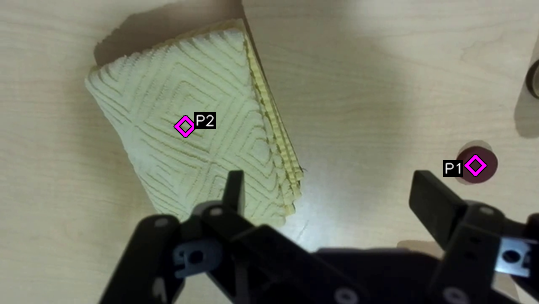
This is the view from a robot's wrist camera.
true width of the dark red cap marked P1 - 4.2 cm
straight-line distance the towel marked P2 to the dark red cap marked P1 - 31.0 cm
